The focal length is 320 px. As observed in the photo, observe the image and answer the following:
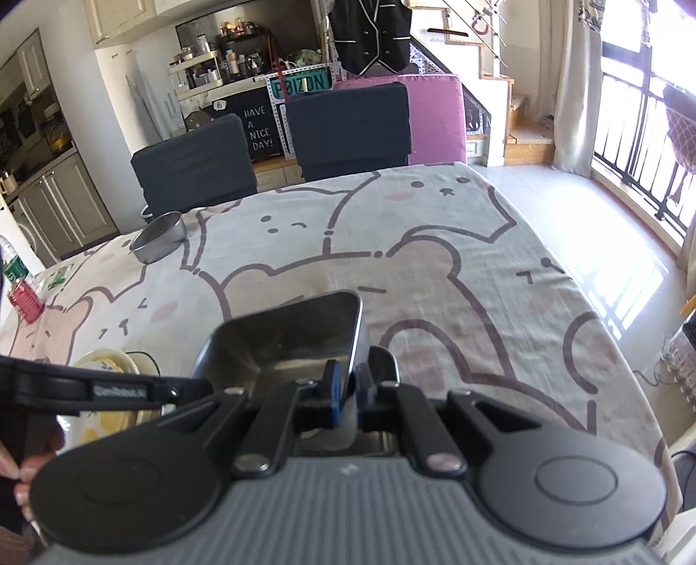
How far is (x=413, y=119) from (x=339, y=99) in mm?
977

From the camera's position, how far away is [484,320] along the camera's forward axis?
338 mm

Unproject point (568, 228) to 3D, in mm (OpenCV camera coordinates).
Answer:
(1327, -400, 1587)

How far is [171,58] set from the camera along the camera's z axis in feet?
5.403

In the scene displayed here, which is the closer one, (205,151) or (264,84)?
(205,151)

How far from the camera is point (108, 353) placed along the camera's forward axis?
29.6cm

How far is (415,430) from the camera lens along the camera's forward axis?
0.068 meters

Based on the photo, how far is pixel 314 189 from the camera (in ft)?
1.938

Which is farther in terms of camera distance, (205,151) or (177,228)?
(205,151)

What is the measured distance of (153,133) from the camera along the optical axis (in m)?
1.957

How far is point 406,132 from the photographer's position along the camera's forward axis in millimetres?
939

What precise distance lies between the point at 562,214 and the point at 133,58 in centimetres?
325.0

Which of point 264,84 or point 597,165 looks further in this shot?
point 597,165

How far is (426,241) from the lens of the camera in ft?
1.458

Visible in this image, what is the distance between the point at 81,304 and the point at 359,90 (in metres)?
0.923

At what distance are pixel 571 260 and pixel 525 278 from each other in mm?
1430

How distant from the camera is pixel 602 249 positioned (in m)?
1.439

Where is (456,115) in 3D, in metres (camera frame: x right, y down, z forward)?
(0.651, -1.078, 1.646)

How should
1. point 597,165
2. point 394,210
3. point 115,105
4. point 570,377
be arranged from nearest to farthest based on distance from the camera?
point 570,377 → point 394,210 → point 115,105 → point 597,165

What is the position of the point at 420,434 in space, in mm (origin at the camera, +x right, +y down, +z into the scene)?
(16, 31, 66)

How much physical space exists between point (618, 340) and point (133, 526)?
1632 millimetres

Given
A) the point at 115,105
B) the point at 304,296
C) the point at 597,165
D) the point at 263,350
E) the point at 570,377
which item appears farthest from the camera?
the point at 597,165

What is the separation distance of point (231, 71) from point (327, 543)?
7.353 feet
